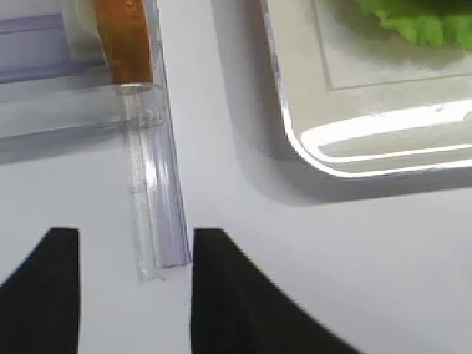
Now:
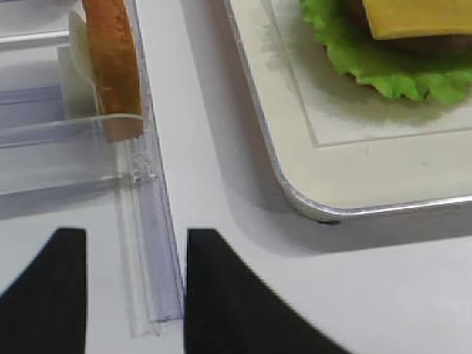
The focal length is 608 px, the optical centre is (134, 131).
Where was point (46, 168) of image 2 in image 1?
[53, 109]
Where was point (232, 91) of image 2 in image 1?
[246, 21]
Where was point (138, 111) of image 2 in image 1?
[148, 75]
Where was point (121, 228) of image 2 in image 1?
[129, 175]
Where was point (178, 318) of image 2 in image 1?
[182, 265]
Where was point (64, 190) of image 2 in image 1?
[71, 132]
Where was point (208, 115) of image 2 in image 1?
[220, 49]
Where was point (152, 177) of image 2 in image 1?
[160, 122]
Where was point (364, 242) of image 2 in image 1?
[365, 193]
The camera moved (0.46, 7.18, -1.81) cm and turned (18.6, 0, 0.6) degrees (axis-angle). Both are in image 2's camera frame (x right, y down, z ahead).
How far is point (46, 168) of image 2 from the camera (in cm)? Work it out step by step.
In image 1: (53, 109)
Lens distortion: small
With the camera's turn undone = (53, 109) rotated by (-18.6, 0, -0.6) degrees = (50, 312)
Parallax in y = 312 - 168 = 144 px
Pixels from centre = 312 - 131 = 181 px
Depth = (focal length * move down - pixels from centre * move ahead) / parallax = (608 * 7.18 - 181 * (-1.81)) / 144 = (4365.44 - (-327.61)) / 144 = 4693.05 / 144 = 32.6 cm
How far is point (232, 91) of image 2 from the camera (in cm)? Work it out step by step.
In image 1: (246, 21)
Lens distortion: small
With the camera's turn undone = (246, 21) rotated by (-18.6, 0, -0.6) degrees = (245, 219)
Parallax in y = 219 - 91 = 128 px
Pixels from centre = 219 - 131 = 88 px
Depth = (focal length * move down - pixels from centre * move ahead) / parallax = (608 * 7.18 - 88 * (-1.81)) / 128 = (4365.44 - (-159.28)) / 128 = 4524.72 / 128 = 35.3 cm
